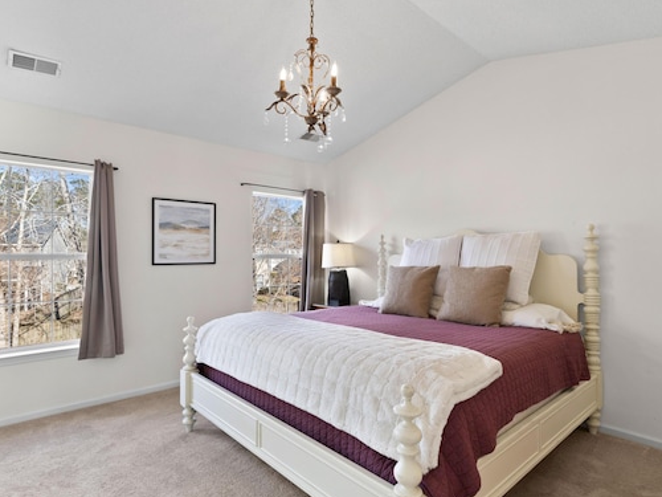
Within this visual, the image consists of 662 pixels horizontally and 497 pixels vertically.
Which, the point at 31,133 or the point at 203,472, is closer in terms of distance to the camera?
the point at 203,472

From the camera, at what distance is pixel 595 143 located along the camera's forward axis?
115 inches

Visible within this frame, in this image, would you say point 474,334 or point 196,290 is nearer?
point 474,334

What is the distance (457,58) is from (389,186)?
1.32 meters

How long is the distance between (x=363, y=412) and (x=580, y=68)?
114 inches

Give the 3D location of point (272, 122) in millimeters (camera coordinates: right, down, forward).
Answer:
(-560, -1182, 3821)

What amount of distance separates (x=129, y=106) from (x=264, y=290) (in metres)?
2.21

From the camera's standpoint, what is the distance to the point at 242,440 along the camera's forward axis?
2221mm

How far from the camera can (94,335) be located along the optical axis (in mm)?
3164

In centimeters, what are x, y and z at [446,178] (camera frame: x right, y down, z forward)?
(105, -64, 376)

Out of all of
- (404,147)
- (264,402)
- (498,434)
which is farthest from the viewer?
(404,147)

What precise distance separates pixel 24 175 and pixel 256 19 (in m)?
2.16

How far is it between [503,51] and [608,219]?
4.84 feet

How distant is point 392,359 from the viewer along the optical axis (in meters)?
1.66

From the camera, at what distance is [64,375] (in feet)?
10.2

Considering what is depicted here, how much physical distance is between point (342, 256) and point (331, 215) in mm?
695

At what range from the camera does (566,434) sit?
2.38 m

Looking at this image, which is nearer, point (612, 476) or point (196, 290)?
point (612, 476)

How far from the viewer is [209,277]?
3945 millimetres

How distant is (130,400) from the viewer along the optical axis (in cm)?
334

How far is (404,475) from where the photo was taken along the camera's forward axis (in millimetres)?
1345

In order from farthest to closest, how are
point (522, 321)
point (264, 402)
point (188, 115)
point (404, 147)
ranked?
point (404, 147)
point (188, 115)
point (522, 321)
point (264, 402)

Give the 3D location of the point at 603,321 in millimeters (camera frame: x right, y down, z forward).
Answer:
(1878, 506, 2872)
